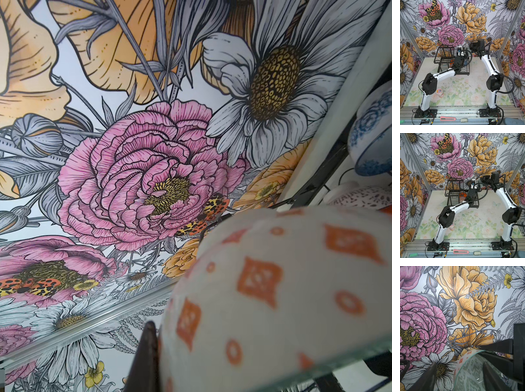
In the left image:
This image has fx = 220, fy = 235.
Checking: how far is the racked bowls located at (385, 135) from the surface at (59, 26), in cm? 31.0 cm
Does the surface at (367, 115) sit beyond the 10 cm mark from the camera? yes
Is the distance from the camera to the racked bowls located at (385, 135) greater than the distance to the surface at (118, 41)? yes
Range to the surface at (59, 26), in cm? 17.3 cm
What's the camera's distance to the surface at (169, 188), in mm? 395 mm
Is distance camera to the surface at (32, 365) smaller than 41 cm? no
